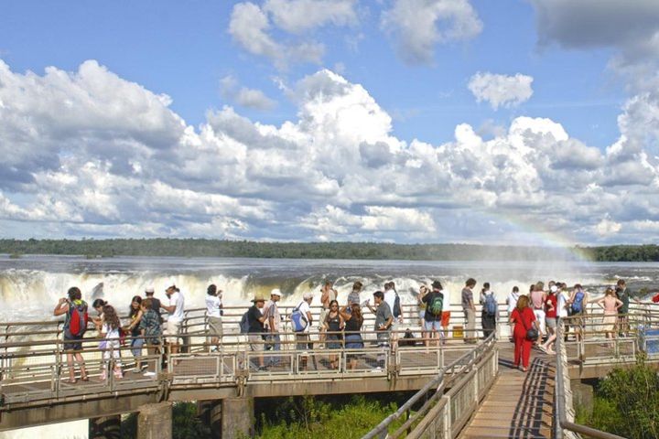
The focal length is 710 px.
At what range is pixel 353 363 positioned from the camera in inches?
634

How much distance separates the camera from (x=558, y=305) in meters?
19.3

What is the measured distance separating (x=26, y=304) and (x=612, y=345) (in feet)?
142

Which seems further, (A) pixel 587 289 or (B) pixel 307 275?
(B) pixel 307 275

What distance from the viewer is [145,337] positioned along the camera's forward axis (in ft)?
47.8

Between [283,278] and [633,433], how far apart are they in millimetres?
39937

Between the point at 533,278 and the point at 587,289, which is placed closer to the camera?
the point at 587,289

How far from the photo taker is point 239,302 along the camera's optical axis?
163 ft

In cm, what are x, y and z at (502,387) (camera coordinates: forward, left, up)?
(1502, -365, -353)

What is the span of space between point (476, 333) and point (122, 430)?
35.6 ft

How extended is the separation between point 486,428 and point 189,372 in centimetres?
691

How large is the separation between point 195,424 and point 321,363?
13.9 ft

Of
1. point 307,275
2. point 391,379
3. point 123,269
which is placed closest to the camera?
point 391,379

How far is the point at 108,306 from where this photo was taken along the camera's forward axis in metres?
15.4

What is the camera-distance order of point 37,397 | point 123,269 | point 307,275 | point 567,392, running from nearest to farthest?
point 567,392
point 37,397
point 307,275
point 123,269

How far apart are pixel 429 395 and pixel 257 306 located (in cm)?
470

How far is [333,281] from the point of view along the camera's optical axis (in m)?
50.6

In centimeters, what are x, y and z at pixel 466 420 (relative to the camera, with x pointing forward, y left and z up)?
(1185, -227, -334)

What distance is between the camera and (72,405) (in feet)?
44.2

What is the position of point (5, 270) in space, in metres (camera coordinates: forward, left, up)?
(66.38, 30.18, -4.72)

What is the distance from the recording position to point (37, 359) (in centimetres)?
2677

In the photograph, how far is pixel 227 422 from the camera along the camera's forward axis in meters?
14.8

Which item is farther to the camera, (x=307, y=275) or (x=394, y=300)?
(x=307, y=275)
